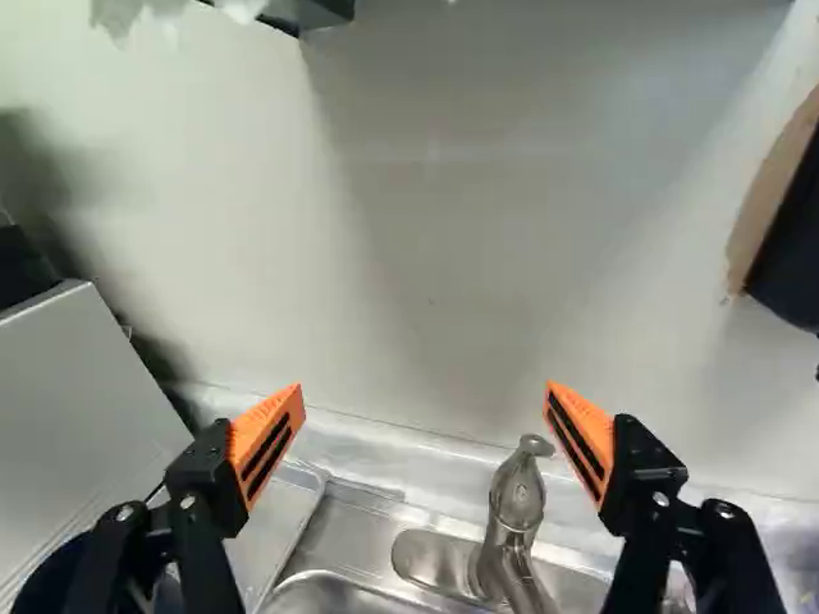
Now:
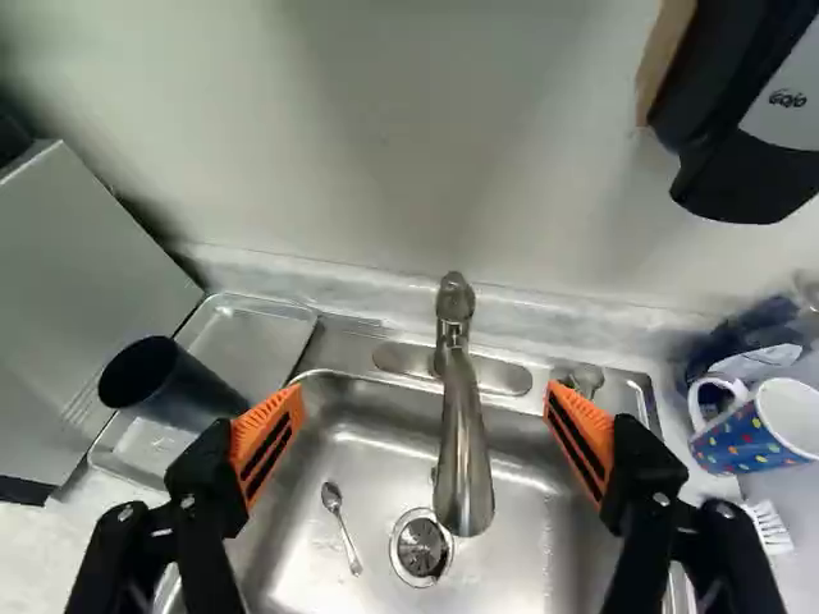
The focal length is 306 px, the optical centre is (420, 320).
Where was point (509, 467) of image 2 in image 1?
out of view
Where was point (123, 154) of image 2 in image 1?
[153, 295]
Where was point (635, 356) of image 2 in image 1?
hidden
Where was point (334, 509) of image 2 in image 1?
out of view
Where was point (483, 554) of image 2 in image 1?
out of view
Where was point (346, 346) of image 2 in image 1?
[357, 531]
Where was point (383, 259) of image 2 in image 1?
[414, 416]
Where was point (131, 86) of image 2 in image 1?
[178, 236]
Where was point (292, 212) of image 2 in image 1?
[317, 361]
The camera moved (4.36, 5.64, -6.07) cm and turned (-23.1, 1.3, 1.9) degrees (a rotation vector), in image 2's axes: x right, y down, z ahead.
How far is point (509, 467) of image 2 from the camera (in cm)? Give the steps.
Match in image 1: out of view, so can't triangulate
Depth ≈ 59.5 cm
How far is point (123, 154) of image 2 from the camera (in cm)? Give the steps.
Match in image 1: (153, 295)
Lens distortion: too large to triangulate
Depth ≈ 43.2 cm
